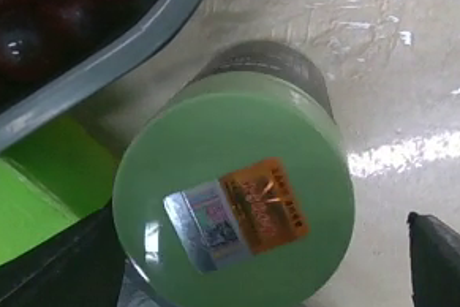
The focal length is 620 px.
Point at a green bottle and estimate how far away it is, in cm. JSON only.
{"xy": [234, 206], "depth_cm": 12.9}
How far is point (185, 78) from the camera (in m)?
0.224
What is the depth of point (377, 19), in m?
0.220
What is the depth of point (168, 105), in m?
0.129
